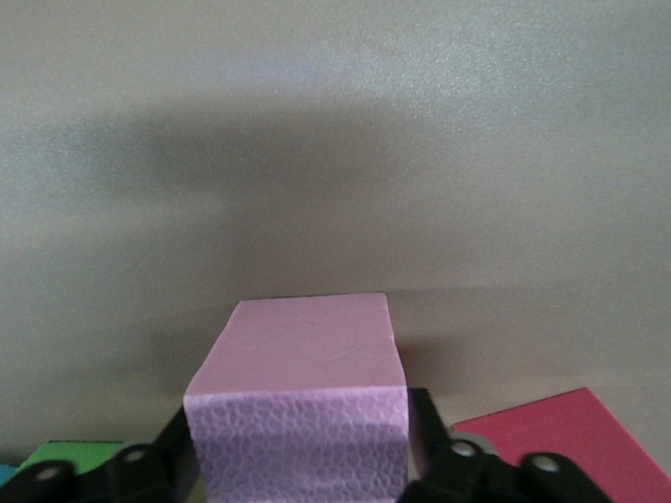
**Question:** Could you check if pixel (31, 320) is closer to the camera than 20 in?
**Answer:** Yes.

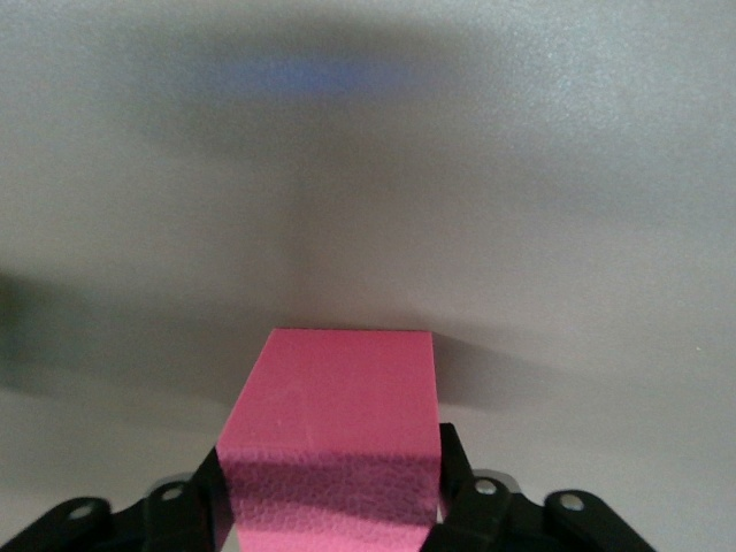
**Question:** Could you check if pixel (314, 58) is closer to the camera than 9 in?
**Answer:** Yes.

